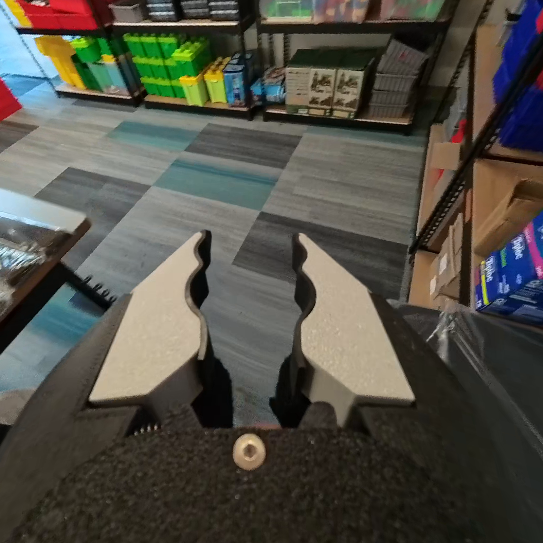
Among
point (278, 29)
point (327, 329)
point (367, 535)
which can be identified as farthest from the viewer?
point (278, 29)

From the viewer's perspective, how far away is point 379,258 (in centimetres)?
158.3

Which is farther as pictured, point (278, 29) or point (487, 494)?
point (278, 29)

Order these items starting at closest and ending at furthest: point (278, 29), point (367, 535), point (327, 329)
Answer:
point (367, 535)
point (327, 329)
point (278, 29)

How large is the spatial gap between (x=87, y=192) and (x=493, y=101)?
2559 mm

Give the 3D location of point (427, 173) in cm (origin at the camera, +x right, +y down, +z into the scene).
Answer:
(98.5, -63.6, 179.6)

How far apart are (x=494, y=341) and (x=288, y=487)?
762 mm

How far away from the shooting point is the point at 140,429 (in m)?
0.060

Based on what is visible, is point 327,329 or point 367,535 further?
point 327,329

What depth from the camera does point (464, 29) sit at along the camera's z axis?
2.010m

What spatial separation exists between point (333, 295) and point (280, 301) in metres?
1.383

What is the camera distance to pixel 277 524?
0.140 ft

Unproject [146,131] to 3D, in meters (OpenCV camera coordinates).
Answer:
(-1.204, -1.346, 2.500)

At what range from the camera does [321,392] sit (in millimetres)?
70

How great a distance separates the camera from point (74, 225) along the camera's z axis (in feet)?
2.416

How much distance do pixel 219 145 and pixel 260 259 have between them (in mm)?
1273

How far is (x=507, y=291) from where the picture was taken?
62.4cm

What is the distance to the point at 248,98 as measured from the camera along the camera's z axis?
91.01 inches

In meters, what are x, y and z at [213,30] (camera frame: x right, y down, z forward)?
(-0.444, -1.809, 1.965)

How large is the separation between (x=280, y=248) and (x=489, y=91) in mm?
1192

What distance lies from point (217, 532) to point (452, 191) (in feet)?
4.655

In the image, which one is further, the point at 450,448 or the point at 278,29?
the point at 278,29

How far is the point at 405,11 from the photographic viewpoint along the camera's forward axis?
5.276 ft
